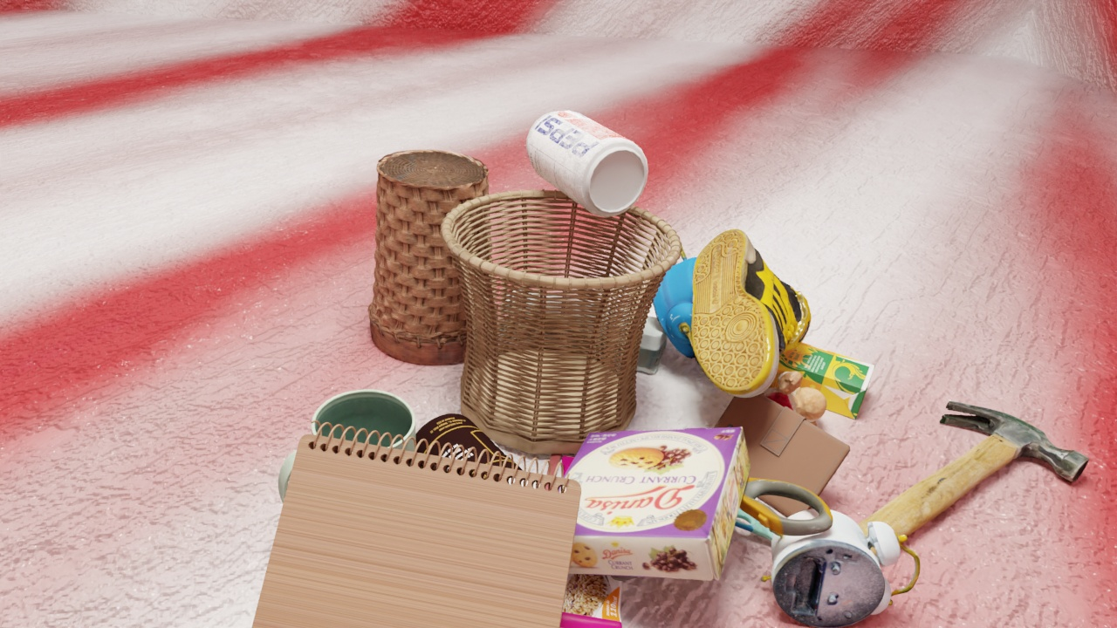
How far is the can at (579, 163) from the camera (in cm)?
81.6
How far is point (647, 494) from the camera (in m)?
0.630
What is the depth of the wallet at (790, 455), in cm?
76.2
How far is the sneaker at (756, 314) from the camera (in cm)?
83.5
